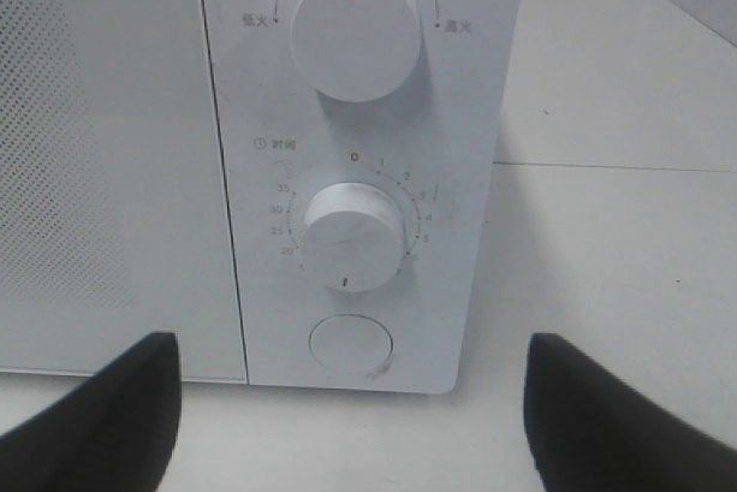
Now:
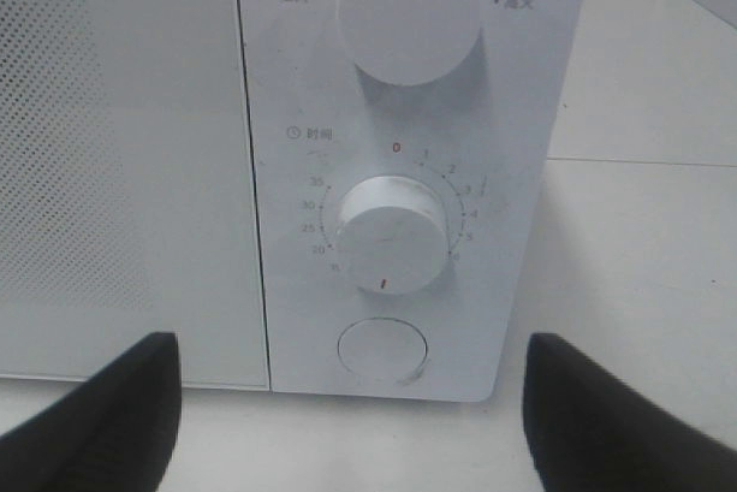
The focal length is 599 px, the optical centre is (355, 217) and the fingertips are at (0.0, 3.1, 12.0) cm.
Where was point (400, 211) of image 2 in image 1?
[357, 215]
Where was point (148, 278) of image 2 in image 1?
[131, 277]
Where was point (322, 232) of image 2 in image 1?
[290, 235]
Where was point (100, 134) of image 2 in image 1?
[82, 139]
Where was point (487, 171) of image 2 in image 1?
[438, 178]
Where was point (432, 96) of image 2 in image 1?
[384, 111]
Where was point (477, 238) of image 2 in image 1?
[433, 240]
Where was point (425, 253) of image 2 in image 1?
[382, 253]
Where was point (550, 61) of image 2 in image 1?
[487, 79]
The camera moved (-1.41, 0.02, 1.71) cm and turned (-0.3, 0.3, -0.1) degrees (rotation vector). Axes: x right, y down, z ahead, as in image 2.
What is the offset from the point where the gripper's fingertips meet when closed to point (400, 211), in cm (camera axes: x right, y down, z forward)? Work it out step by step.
In image 1: (357, 215)
Lens distortion: small
With the camera's turn undone = (357, 215) rotated by (0.3, -0.3, 0.1) degrees = (354, 212)
Shift in x = 354 - 400 = -46 px
Pixels from centre = 354 - 355 = -1 px
Depth = (focal length * move right - pixels from centre * move ahead) / shift = (599 * (-1.41) - (-1) * 1.71) / (-46) = (-844.59 - (-1.71)) / (-46) = -842.88 / (-46) = 18.3 cm
Right of the camera = (x - centre x) * depth / focal length = (400 - 355) * 18.3 / 599 = 1.4 cm
Down from the camera = (y - centre y) * depth / focal length = (211 - 217) * 18.3 / 599 = -0.2 cm
Offset = (right, down, depth) - fingertips = (1.4, -0.2, 18.3) - (0.0, 3.1, 12.0) = (1.4, -3.3, 6.3) cm
Between the fingers? no
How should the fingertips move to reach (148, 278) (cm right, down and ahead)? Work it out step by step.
In image 1: (131, 277)
Lens distortion: small, but there's too little parallax to triangulate reliably
Depth by eye: about 22.5 cm
Right of the camera = (x - centre x) * depth / focal length = (148 - 355) * 22.5 / 599 = -7.8 cm
Down from the camera = (y - centre y) * depth / focal length = (278 - 217) * 22.5 / 599 = 2.3 cm
Offset = (right, down, depth) - fingertips = (-7.8, 2.3, 22.5) - (0.0, 3.1, 12.0) = (-7.8, -0.8, 10.5) cm
Between the fingers? no
